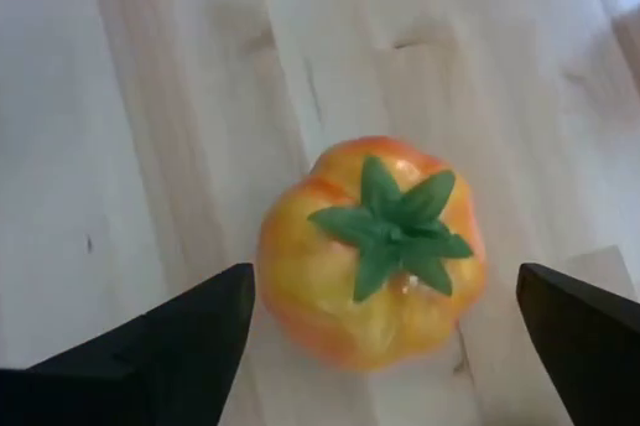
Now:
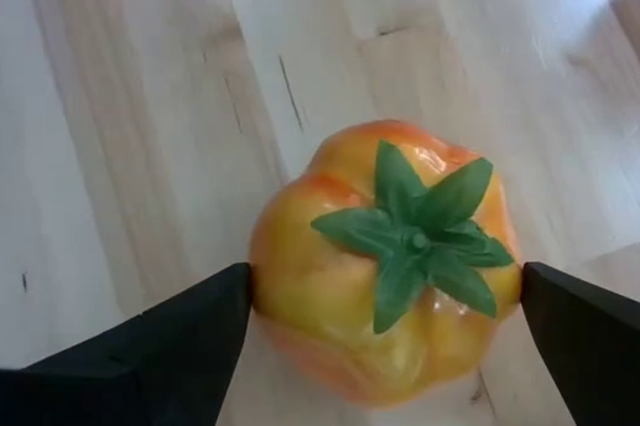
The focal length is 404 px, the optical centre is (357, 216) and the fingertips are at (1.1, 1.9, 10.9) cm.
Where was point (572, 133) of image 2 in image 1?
[563, 144]
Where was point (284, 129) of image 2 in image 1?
[307, 125]
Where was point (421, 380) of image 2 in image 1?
[393, 348]
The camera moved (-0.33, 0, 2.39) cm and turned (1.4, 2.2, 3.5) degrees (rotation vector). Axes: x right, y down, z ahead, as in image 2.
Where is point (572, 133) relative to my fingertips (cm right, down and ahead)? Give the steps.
In image 1: (563, 144)
Lens distortion: small
Corrected for the turn = (563, 144) rotated by (-1.4, -2.2, -3.5) degrees = (539, 144)
Parallax in x = 539 - 572 = -33 px
Pixels from centre = 539 - 357 = 182 px
Depth = (focal length × move right - pixels from centre × move ahead) / parallax = (404 × (-0.33) - 182 × 2.39) / (-33) = (-133.32 - 434.98) / (-33) = -568.3 / (-33) = 17.2 cm
Right of the camera = (x - centre x) × depth / focal length = (572 - 357) × 17.2 / 404 = 9.2 cm
Down from the camera = (y - centre y) × depth / focal length = (133 - 216) × 17.2 / 404 = -3.5 cm
Offset = (right, down, depth) - fingertips = (9.2, -3.5, 17.2) - (1.1, 1.9, 10.9) = (8.1, -5.4, 6.3) cm
Between the fingers? no
